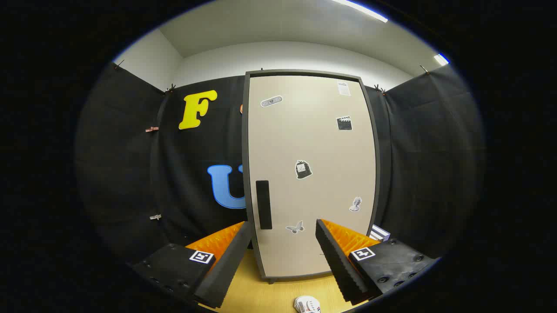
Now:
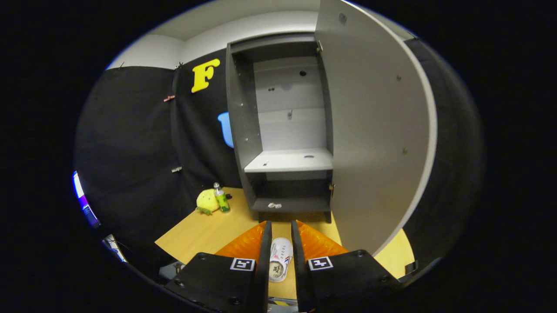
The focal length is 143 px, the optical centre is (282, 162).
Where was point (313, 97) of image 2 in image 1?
hidden
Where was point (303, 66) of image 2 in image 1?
hidden
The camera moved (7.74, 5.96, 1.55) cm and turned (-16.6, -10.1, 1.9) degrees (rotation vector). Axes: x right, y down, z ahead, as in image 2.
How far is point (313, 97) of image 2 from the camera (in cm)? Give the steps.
Match in image 1: hidden, so can't triangulate
Estimated depth ~ 36.0 cm
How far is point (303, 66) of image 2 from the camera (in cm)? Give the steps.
Match in image 1: hidden, so can't triangulate
Estimated depth ~ 32.6 cm
